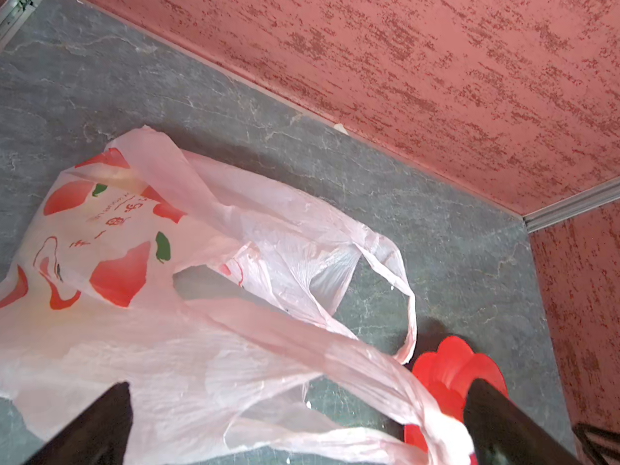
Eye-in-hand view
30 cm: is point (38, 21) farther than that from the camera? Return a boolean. true
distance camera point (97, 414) Its depth is about 8.2 cm.
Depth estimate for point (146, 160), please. It's 36.9 cm away.
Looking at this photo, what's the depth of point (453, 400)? 59.4 cm, roughly.
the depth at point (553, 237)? It's roughly 91.2 cm from the lens.
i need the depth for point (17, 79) Roughly 41.8 cm.
